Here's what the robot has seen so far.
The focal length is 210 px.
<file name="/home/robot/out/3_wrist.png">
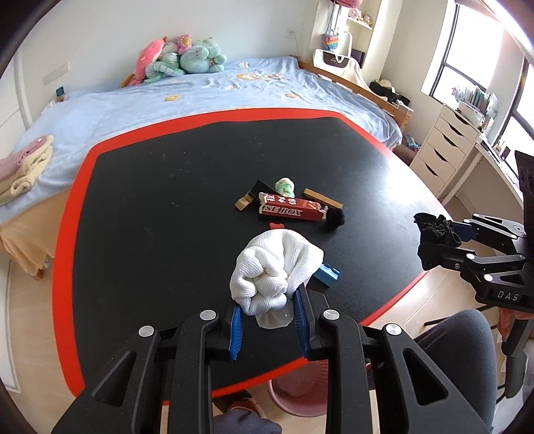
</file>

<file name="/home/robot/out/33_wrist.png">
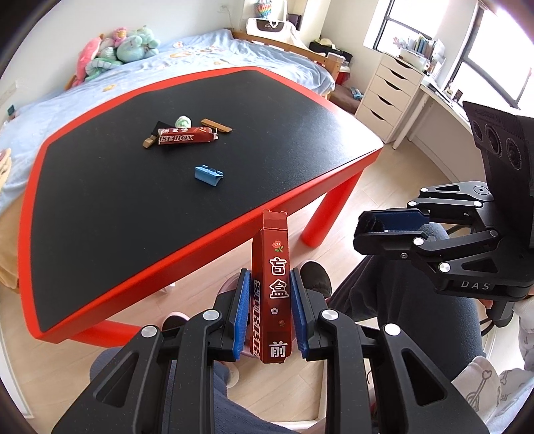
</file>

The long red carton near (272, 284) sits 113mm from the camera.
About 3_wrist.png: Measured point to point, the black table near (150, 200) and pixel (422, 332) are 1053mm apart.
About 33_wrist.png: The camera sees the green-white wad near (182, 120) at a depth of 279mm.
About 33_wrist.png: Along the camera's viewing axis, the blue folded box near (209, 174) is 234mm out.
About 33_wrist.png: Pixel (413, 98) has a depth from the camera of 949mm.
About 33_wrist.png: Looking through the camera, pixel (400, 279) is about 243mm away.
